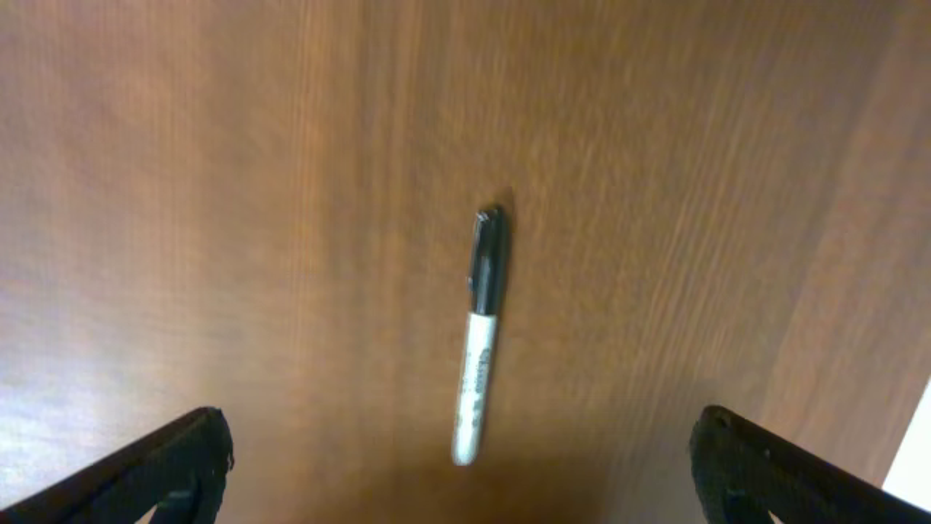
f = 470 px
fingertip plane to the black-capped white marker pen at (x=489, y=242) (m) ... 0.128
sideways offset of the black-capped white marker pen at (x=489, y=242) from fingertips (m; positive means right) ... 0.011
